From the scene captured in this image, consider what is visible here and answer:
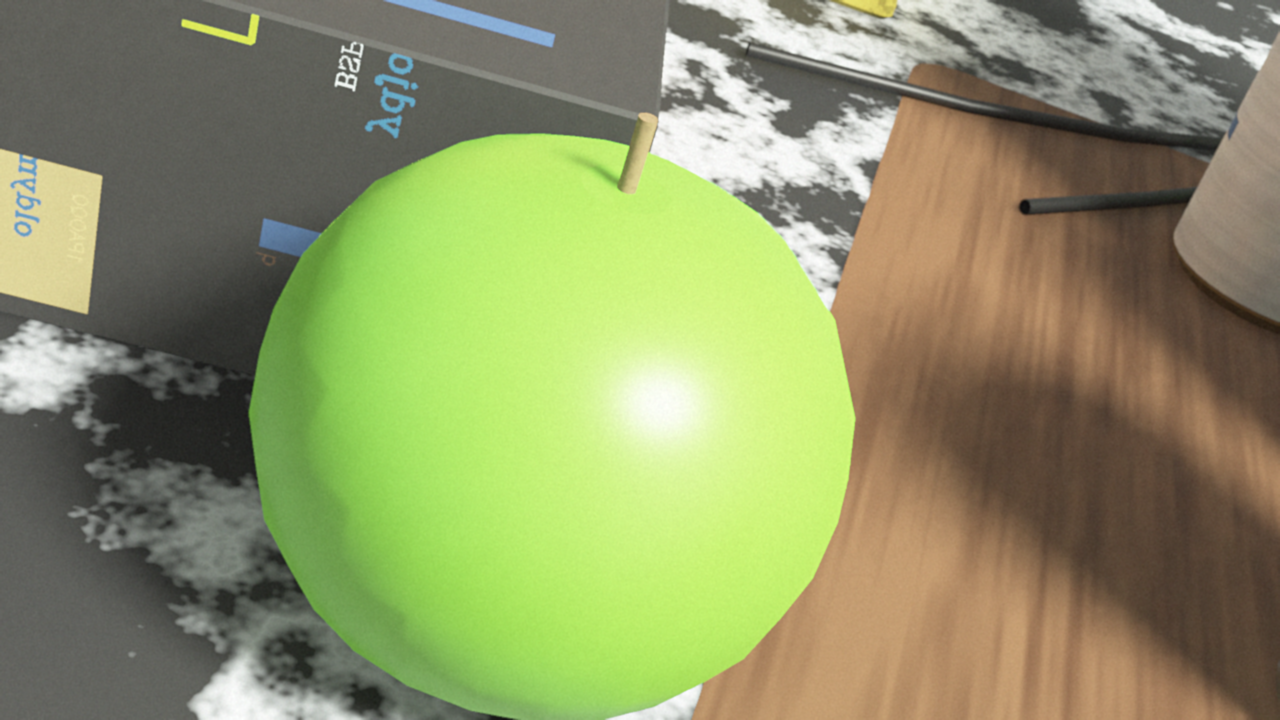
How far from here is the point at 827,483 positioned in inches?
8.16

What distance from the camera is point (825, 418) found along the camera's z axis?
0.206 metres

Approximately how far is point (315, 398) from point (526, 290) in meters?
0.029

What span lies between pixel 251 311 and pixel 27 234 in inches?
1.47

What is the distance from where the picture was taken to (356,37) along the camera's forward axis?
0.244m

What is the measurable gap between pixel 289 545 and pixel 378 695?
0.108ft

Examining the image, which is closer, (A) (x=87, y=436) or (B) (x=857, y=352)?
(A) (x=87, y=436)

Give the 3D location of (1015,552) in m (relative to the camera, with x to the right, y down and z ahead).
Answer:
(0.068, 0.035, 0.296)

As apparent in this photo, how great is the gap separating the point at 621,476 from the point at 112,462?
4.02 inches

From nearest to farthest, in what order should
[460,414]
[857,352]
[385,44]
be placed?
[460,414] < [385,44] < [857,352]

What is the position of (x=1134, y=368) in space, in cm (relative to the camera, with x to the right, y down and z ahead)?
(11.1, 0.2, 36.7)

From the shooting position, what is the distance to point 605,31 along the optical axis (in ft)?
0.891

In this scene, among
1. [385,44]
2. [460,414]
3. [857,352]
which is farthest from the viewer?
[857,352]

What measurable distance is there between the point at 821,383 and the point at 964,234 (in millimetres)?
205

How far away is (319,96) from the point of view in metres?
0.249

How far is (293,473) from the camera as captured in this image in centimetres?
19.9

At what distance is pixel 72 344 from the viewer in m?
0.272

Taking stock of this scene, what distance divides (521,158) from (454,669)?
6.4 centimetres

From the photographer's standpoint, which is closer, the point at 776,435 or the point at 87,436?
the point at 776,435

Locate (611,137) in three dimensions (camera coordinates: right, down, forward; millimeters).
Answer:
(-4, -34, 251)

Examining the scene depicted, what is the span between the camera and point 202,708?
21.8 cm

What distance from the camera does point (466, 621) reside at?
193 mm
